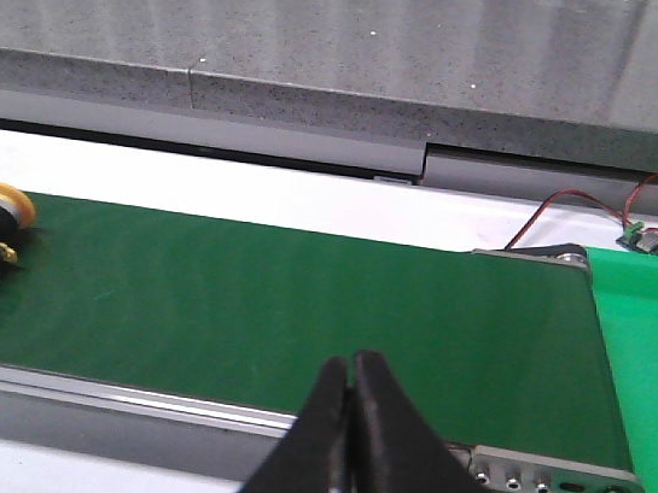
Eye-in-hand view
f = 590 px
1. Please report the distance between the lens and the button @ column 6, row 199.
Maybe 38.5 cm.
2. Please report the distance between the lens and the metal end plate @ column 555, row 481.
Maybe 28.3 cm.
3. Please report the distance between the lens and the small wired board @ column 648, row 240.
Maybe 51.3 cm.
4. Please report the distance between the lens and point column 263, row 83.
Maybe 54.2 cm.
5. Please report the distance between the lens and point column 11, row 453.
Maybe 35.2 cm.
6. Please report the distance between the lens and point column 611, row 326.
Maybe 44.2 cm.
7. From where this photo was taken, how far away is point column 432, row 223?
The camera is 54.1 cm from point column 432, row 223.
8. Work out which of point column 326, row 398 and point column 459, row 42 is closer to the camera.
It looks like point column 326, row 398 is nearer.
